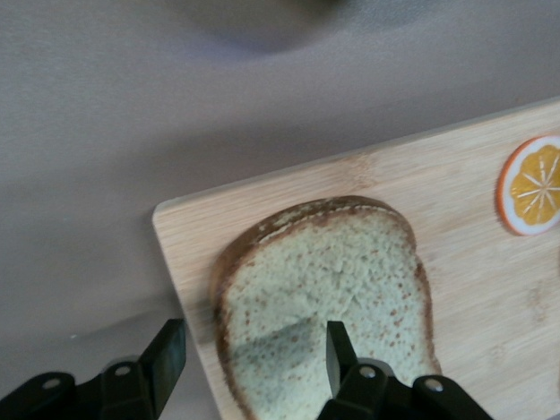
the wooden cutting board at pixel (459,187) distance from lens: 7 inches
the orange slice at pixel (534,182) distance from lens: 8 inches
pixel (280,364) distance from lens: 6 inches
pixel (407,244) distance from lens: 7 inches
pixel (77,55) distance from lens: 6 inches
